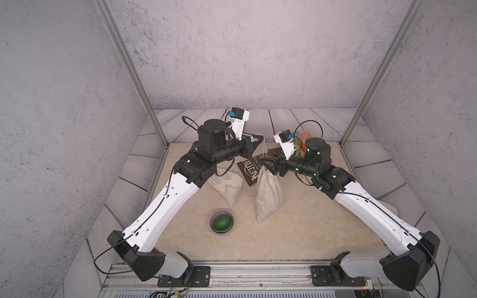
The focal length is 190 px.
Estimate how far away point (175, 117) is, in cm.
112.1
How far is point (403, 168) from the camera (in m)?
0.81
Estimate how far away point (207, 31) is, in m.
0.80
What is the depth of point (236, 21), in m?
0.77
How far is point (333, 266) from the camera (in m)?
0.68
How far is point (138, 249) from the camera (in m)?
0.39
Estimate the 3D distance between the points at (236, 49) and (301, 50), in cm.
29.5
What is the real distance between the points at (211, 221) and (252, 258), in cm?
23.8
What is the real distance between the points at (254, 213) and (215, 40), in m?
0.81
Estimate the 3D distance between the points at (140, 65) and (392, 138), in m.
1.23
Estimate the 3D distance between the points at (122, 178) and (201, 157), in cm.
54.9
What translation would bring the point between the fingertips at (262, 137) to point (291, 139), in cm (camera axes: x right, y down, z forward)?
8.5, 1.0, -3.4
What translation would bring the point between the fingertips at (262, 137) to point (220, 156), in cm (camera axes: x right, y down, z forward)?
-12.8, 6.3, -10.6
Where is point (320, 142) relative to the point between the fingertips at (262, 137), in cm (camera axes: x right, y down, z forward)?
15.5, 2.2, -8.7
